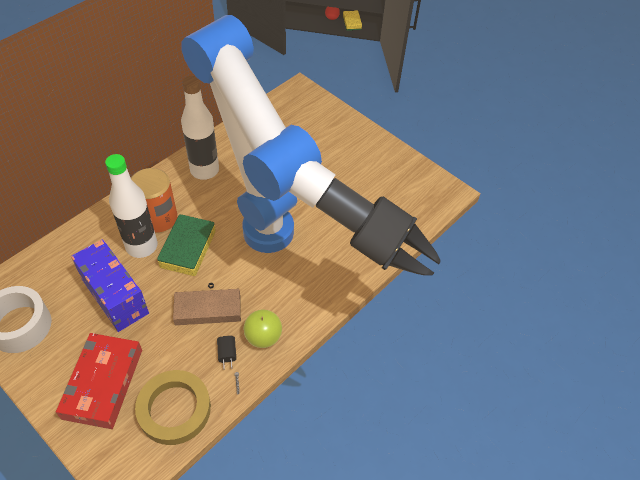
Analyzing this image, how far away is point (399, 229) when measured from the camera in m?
0.89

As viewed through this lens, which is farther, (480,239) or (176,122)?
(480,239)

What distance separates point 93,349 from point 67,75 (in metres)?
0.70

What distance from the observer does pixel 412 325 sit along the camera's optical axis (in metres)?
2.10

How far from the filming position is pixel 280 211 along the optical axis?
1162 mm

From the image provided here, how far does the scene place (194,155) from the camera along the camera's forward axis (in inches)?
50.36

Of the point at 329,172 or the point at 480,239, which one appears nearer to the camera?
the point at 329,172

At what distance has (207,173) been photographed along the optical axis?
1.32m

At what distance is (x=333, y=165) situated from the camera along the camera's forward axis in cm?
137.1

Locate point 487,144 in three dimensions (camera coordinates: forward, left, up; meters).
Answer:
(2.593, -0.668, 0.381)

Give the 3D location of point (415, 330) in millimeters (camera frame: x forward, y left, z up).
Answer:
(2086, -306, -290)

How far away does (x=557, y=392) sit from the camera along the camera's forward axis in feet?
6.49

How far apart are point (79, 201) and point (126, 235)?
0.64m

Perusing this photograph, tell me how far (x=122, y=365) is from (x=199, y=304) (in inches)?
6.48

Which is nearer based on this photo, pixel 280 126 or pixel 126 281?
pixel 280 126

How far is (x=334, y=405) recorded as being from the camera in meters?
1.93

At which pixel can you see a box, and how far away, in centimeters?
(100,381), 103.2 centimeters

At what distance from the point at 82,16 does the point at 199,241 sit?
0.59 m
